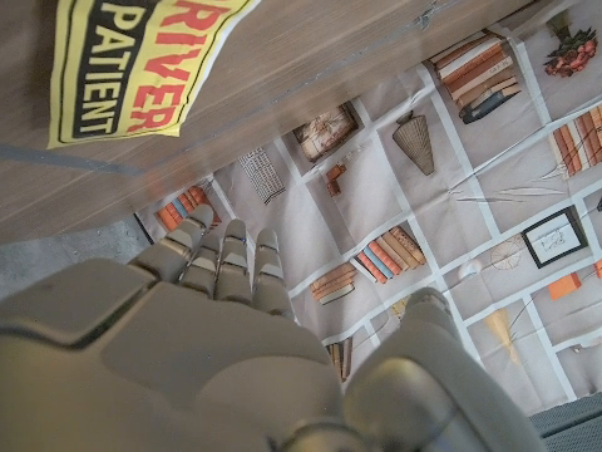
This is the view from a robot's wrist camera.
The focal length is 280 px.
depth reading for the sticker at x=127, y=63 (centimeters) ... 15.7
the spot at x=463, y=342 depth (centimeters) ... 72.1
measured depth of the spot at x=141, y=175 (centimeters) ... 38.7
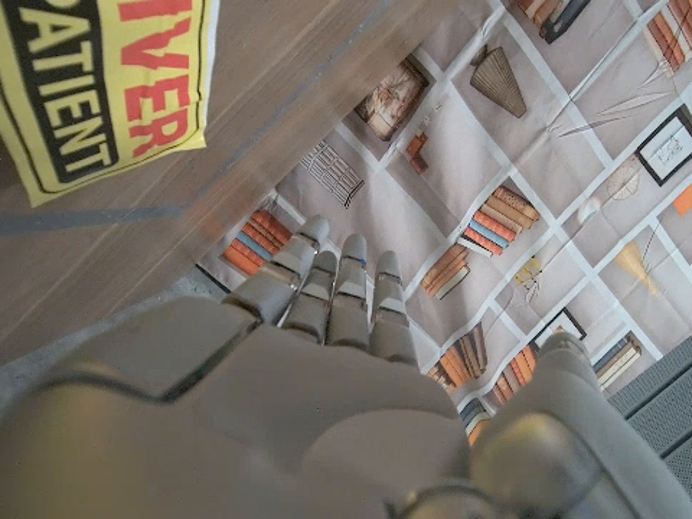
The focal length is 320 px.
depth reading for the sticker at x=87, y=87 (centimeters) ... 16.7
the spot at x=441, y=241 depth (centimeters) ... 64.6
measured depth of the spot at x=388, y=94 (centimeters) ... 60.7
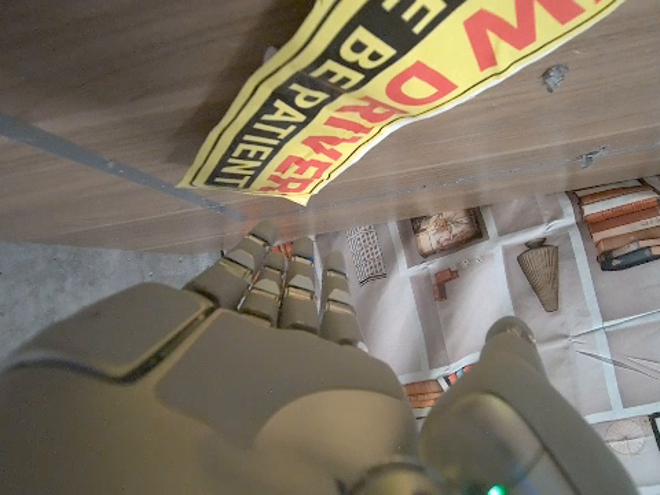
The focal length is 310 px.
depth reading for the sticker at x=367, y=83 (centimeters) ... 13.0
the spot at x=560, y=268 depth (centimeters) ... 57.7
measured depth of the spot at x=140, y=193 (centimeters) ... 25.0
